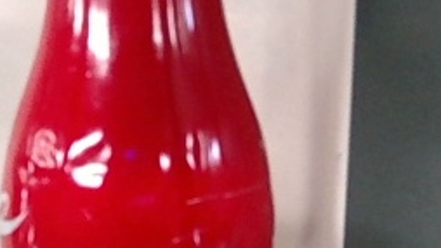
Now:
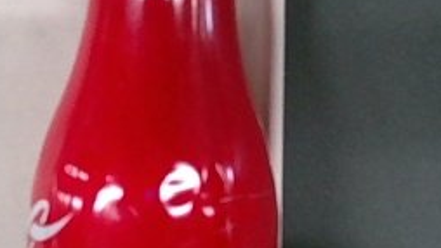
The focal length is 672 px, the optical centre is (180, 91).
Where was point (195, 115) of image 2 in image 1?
moved
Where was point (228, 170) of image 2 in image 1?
moved
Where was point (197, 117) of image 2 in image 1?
moved
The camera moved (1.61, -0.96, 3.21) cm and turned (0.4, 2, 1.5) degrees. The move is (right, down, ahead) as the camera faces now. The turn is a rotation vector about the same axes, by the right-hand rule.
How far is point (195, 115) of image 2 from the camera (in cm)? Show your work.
Match in image 1: it moved, so can't triangulate
Depth ≈ 13.2 cm
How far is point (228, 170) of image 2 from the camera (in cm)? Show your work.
Match in image 1: it moved, so can't triangulate
Depth ≈ 13.3 cm
